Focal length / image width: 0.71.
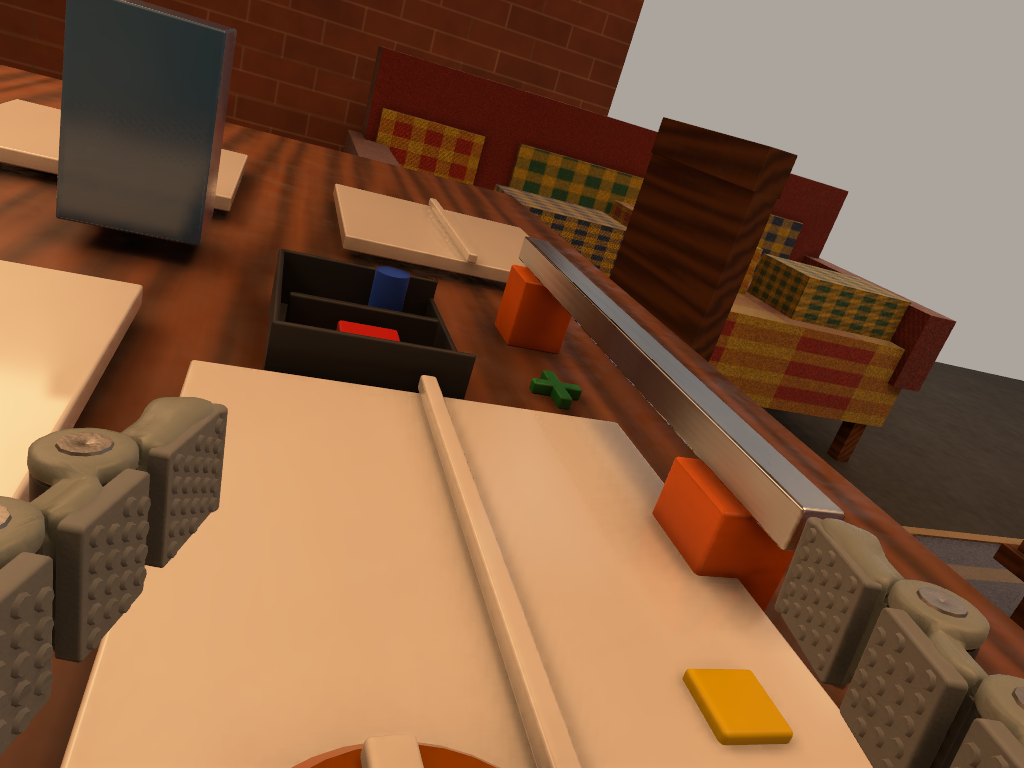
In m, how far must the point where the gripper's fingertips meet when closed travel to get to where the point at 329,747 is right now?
0.107

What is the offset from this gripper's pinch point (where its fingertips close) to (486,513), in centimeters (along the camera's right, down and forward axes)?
(-1.2, 3.1, 17.0)

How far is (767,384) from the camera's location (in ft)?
8.553

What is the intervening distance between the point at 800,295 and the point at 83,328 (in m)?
2.538

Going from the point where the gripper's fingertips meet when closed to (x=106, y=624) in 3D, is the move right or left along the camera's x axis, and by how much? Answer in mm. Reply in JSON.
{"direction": "left", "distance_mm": 60}

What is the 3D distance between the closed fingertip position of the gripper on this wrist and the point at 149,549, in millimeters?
66

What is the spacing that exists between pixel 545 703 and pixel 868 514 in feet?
1.259

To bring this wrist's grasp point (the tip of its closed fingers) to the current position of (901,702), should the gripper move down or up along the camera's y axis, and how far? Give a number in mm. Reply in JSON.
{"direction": "down", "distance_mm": 23}

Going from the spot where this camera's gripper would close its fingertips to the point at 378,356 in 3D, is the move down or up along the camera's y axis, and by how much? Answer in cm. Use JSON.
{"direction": "up", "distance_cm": 4.2}

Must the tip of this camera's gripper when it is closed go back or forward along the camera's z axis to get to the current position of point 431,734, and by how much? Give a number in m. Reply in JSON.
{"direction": "forward", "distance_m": 0.070}

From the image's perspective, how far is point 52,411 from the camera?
1.021 ft

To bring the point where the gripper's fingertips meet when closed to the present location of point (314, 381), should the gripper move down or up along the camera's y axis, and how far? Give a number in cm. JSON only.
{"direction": "up", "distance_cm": 2.7}

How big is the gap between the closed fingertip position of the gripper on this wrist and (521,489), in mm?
218

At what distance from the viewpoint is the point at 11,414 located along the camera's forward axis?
0.988 feet

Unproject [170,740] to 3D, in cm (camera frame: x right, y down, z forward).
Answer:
(-9.0, 9.4, 19.2)

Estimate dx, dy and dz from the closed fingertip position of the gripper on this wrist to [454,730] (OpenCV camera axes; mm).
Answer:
(-18, 79, 73)

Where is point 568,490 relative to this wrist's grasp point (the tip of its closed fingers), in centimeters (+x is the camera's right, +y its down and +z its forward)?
(2.9, 2.9, 22.9)

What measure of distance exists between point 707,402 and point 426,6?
299.6 cm

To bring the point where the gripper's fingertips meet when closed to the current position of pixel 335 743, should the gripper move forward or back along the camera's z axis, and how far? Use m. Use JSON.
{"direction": "forward", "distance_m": 0.058}

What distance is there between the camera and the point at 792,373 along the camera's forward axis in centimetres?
261.4
